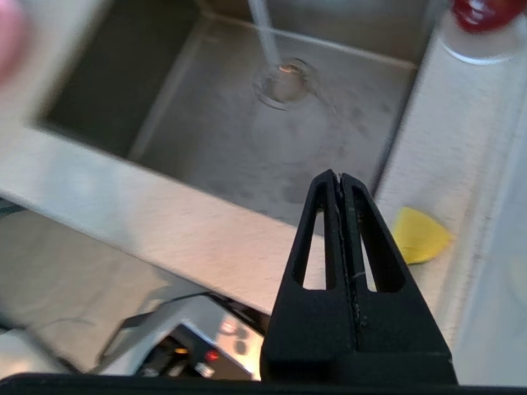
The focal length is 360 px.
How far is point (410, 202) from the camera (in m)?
0.411
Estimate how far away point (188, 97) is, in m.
0.728
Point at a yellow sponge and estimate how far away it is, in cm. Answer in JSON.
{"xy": [421, 236], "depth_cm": 38.7}
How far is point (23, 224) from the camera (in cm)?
155.1
